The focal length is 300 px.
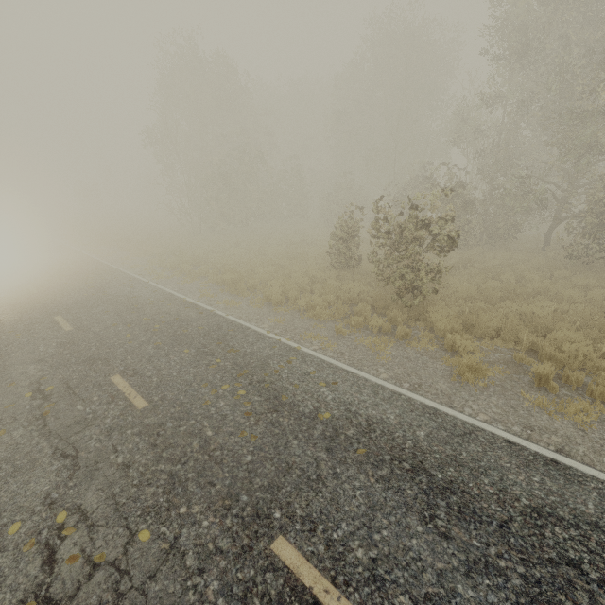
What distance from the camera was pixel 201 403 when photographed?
5.70m

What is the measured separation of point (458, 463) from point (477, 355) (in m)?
3.09

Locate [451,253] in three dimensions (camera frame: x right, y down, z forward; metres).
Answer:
(7.95, -2.60, 16.16)

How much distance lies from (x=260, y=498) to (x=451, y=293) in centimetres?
1053

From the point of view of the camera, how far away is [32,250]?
1992 cm

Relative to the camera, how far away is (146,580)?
125 inches

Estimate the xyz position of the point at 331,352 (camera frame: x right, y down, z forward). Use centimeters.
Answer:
(74, 128, 779)

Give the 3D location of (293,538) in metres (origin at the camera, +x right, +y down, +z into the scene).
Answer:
(-0.10, 2.73, 3.51)

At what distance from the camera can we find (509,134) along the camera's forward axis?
16.2m

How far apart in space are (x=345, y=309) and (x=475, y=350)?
3727mm

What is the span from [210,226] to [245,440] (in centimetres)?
2321

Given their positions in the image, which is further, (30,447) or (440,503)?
(30,447)

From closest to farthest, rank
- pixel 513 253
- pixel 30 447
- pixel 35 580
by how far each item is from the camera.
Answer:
1. pixel 35 580
2. pixel 30 447
3. pixel 513 253

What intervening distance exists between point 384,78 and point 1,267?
104ft

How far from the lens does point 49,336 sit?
8.38 metres

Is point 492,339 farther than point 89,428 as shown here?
Yes

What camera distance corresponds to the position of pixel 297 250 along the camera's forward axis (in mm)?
17750

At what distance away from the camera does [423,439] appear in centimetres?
489

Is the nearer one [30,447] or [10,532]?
[10,532]

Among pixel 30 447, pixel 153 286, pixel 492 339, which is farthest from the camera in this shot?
pixel 153 286

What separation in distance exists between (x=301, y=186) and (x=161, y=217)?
19.1 m

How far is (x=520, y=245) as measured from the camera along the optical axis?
18047 mm

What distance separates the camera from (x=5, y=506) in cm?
397
